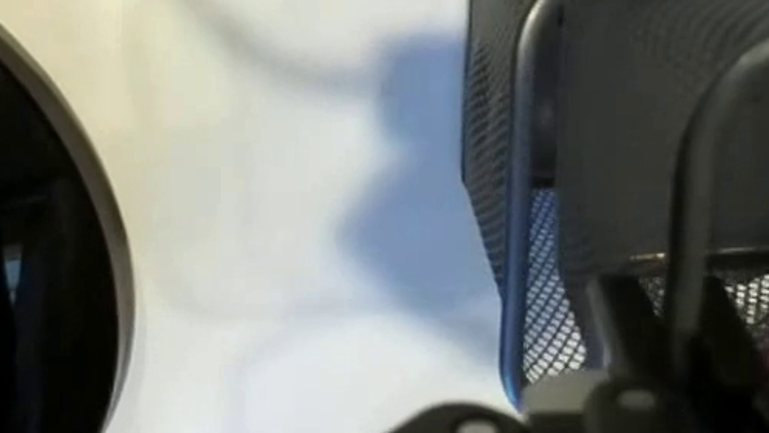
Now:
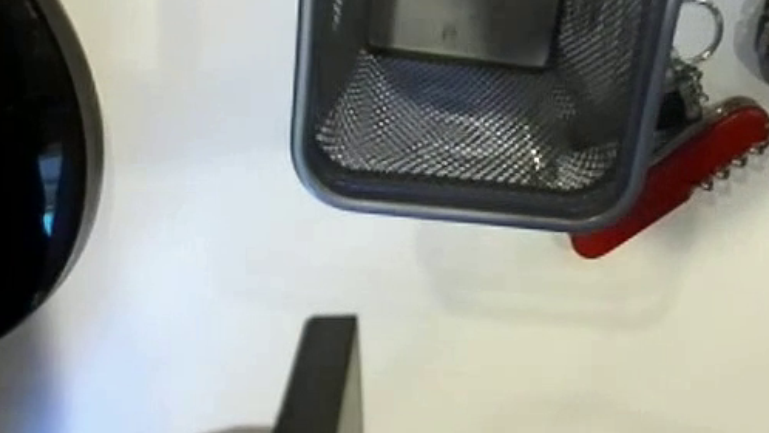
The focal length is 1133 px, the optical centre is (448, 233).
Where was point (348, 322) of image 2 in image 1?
moved
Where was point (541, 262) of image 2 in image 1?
hidden
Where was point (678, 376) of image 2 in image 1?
out of view
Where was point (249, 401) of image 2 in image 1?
out of view
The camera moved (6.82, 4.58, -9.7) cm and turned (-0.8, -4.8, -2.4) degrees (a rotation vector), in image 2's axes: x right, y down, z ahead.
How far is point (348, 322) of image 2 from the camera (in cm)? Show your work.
Same point in image 1: it moved, so can't triangulate
Estimated depth ≈ 15.5 cm
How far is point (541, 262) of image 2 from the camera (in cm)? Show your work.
Same point in image 1: hidden, so can't triangulate
Estimated depth ≈ 46.9 cm
